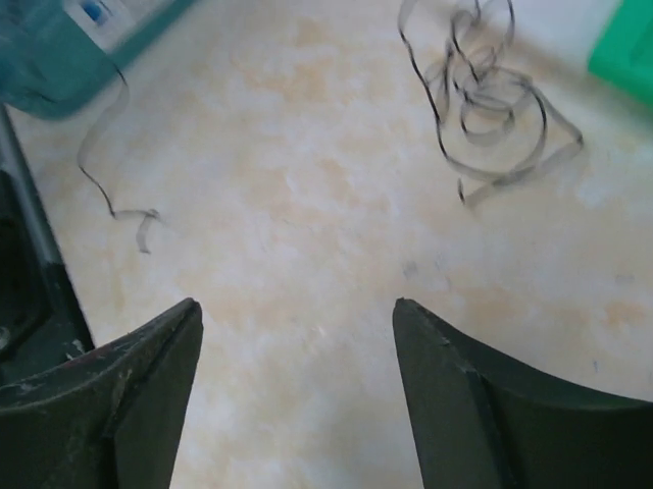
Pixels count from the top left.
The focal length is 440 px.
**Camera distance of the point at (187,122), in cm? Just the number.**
32.7

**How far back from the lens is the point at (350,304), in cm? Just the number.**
21.4

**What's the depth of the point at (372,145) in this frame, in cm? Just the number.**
25.0

